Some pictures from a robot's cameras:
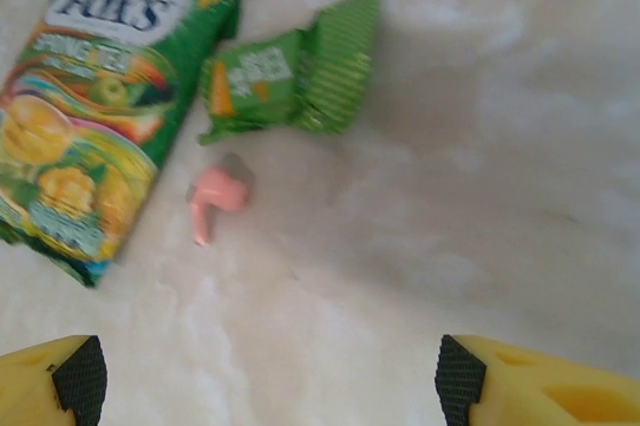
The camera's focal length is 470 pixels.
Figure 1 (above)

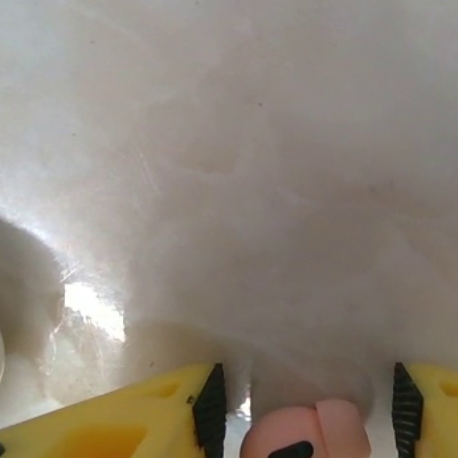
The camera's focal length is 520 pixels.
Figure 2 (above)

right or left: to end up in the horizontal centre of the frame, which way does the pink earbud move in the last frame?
left
